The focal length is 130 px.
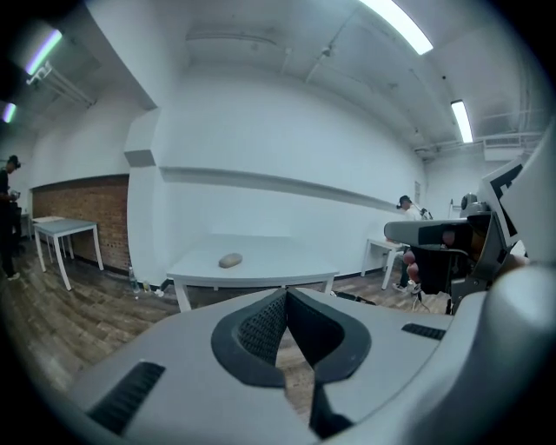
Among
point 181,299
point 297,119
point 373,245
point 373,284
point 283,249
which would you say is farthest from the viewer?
point 373,245

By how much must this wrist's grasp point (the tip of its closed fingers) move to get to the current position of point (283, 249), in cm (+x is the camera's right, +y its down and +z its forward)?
(-0.2, 18.6, 109.3)

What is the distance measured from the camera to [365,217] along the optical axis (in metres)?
2.142

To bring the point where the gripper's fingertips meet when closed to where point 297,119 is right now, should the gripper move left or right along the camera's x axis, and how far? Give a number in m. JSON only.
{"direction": "right", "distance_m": 0.180}

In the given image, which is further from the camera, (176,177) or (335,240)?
(335,240)

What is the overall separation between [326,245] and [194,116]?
97.55 inches

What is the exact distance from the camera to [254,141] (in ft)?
4.417

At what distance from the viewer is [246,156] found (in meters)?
1.346

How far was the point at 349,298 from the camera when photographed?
1360 millimetres

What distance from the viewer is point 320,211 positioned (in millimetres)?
1857

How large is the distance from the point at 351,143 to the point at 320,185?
0.929 metres

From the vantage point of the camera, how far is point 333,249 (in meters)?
2.025

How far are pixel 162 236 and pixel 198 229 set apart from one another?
48.9cm

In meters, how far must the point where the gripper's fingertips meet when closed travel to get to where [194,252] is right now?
1.018

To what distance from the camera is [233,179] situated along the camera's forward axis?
1.476 metres

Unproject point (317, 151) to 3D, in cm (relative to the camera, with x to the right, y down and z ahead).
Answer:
(45.4, -94.7, 157.9)

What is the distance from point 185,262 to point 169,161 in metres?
1.201

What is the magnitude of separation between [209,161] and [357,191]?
204.4cm

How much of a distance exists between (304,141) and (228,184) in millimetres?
1103

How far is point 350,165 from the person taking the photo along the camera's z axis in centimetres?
175.7

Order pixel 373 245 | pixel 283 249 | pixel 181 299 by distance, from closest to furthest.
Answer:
1. pixel 181 299
2. pixel 283 249
3. pixel 373 245

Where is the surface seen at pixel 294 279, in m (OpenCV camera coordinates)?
(0.070, 0.330, 0.734)

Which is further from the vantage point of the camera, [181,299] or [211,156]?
[211,156]

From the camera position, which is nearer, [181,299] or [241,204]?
[181,299]

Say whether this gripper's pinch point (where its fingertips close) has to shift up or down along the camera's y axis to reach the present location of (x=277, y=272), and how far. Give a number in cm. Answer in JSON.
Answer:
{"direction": "down", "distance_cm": 23.5}

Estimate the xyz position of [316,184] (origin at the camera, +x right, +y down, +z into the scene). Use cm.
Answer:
(43.7, -50.4, 164.5)

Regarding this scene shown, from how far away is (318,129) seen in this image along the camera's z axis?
1.541 m
